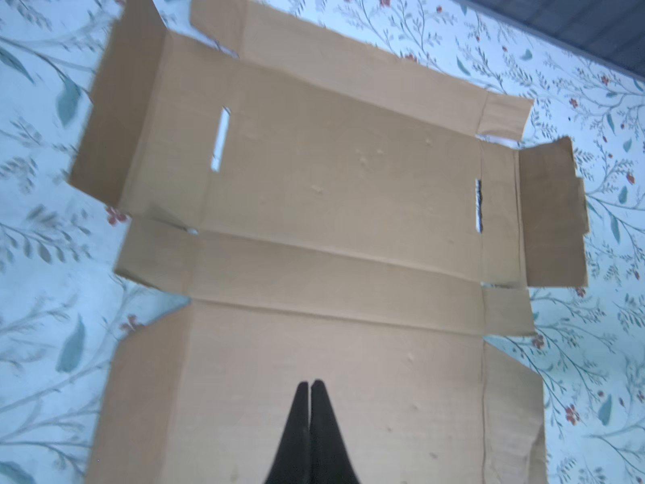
> Find out if point 319,282 is farther than 10 centimetres from the camera
Yes
> What's the camera's distance to point 515,259, in centimetres?
31.1 centimetres
> Measure the straight-line distance from point 570,399 to point 8,224. Measure in centimetres.
51.8 centimetres
> From the camera, how far is point 570,399, in centimetres?
29.8 centimetres
> Range to point 367,302, in centimetres?
24.5 centimetres
